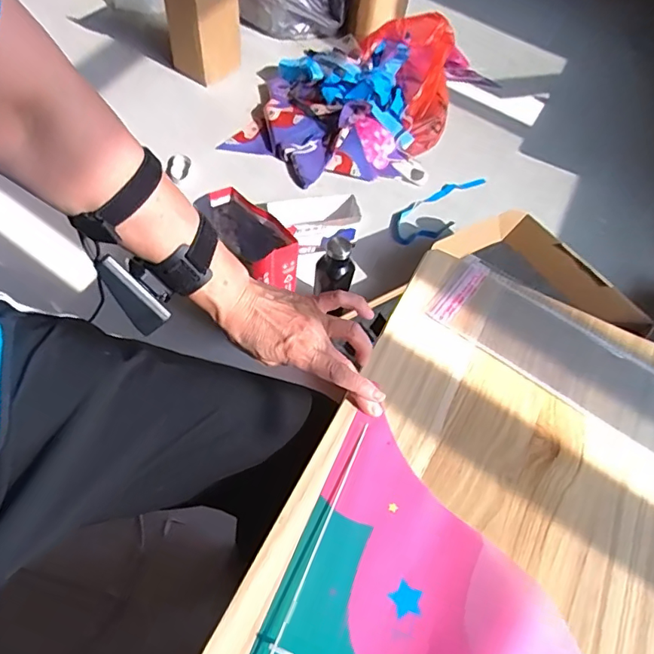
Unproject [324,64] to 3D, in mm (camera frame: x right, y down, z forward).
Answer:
(-12, -725, 1461)

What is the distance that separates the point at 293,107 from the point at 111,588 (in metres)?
1.27

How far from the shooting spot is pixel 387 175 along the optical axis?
1406 millimetres

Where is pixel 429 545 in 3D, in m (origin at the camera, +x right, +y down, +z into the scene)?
(0.080, 0.173, 0.384)

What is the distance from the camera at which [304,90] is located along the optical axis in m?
1.49

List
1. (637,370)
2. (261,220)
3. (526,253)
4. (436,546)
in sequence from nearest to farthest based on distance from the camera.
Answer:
(436,546) < (637,370) < (261,220) < (526,253)

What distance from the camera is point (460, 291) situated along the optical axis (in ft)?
1.77

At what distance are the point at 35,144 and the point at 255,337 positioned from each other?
209 mm

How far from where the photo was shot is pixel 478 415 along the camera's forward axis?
0.46 meters

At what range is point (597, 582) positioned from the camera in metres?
0.39

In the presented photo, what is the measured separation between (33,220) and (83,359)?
974 millimetres

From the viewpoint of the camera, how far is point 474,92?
162.0 centimetres

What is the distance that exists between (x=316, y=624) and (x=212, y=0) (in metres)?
1.52

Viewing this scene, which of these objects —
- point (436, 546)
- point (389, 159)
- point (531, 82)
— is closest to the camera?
point (436, 546)

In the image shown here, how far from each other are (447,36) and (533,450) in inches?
50.02

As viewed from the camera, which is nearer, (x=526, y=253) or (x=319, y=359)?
(x=319, y=359)

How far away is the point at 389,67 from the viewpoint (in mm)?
1552

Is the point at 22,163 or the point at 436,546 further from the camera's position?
the point at 436,546

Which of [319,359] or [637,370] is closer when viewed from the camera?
[319,359]

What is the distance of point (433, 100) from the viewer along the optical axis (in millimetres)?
1454

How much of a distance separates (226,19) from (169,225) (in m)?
1.31

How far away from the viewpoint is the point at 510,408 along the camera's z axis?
18.33 inches

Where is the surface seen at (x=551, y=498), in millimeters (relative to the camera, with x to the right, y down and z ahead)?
(188, 146, 419)
